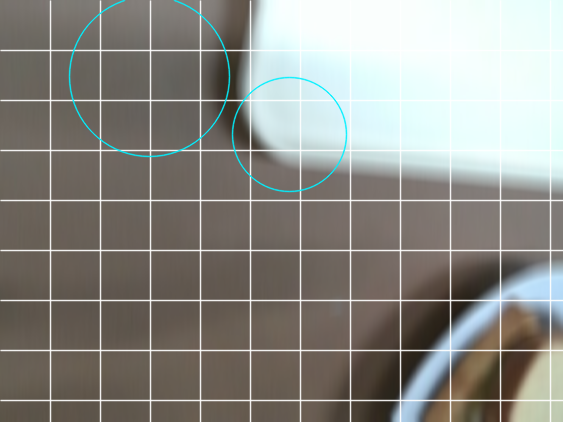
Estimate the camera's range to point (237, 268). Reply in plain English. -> Point (237, 268) appears at a camera distance of 28.8 cm.
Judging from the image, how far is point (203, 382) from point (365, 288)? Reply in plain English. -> From point (203, 382) to point (365, 288) it is 10.5 cm.
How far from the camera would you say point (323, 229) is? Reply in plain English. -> From where the picture was taken, point (323, 229) is about 30.8 cm away.
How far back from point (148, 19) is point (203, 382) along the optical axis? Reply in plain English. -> Point (203, 382) sits deeper in the scene than point (148, 19), by 7.3 cm.
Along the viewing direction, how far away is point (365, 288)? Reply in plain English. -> From the lens, point (365, 288) is about 34.1 cm away.
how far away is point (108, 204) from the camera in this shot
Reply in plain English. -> The distance from the camera to point (108, 204) is 24.4 cm.
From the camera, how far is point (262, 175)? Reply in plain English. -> The estimated depth of point (262, 175) from the camera is 27.8 cm.
